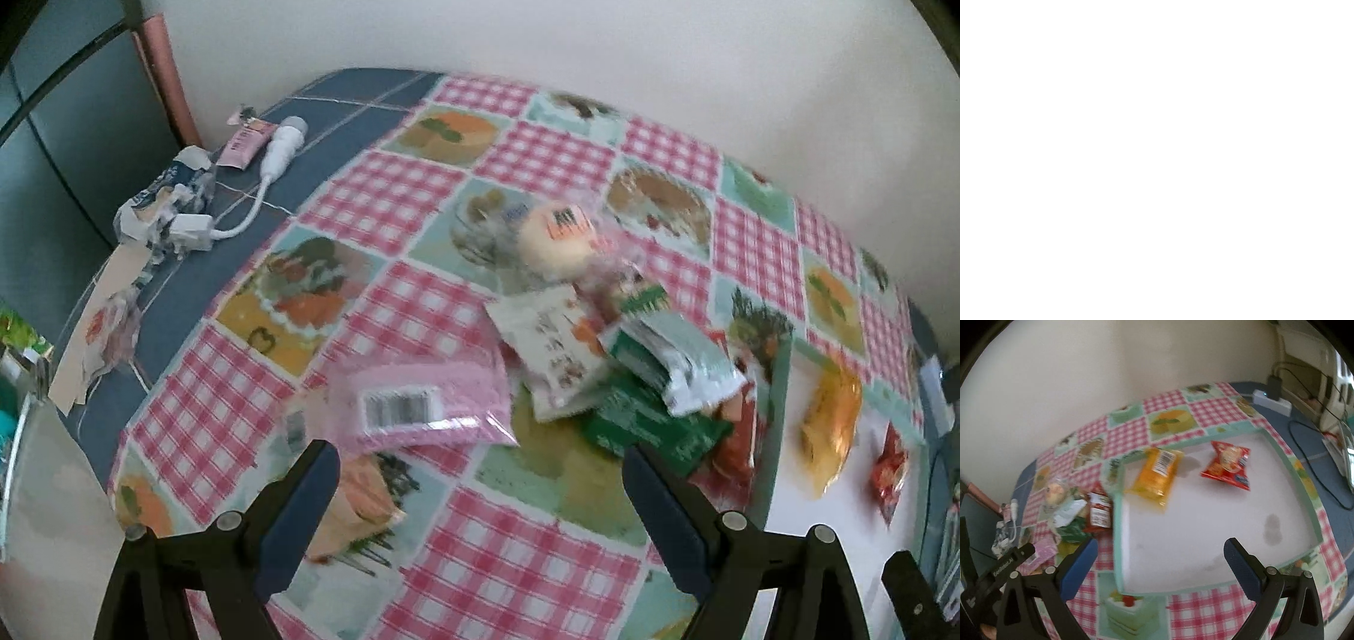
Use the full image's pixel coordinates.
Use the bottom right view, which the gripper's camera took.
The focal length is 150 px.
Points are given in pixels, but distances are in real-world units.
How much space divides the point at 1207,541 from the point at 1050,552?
0.301m

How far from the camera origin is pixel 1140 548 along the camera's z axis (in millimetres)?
211

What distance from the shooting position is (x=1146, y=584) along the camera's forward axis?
18.2 cm

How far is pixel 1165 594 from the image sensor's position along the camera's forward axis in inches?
6.59

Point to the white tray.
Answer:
(1205, 516)

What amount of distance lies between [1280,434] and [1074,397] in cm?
61.4

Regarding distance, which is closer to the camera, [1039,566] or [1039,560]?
[1039,560]

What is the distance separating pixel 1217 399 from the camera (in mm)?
340

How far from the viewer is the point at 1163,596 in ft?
0.552

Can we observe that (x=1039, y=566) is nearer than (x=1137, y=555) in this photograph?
No

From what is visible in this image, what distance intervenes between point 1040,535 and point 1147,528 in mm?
309

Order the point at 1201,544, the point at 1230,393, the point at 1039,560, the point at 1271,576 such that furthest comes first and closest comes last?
1. the point at 1230,393
2. the point at 1039,560
3. the point at 1201,544
4. the point at 1271,576

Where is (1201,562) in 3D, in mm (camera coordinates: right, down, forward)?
(55, 90, 178)

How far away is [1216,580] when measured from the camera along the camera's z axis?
0.160 meters

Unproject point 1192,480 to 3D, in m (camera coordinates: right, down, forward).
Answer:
(0.054, -0.021, 0.242)

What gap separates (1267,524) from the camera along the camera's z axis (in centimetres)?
17.0

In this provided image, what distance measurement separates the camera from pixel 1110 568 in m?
0.210

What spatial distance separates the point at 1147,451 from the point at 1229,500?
16.1cm
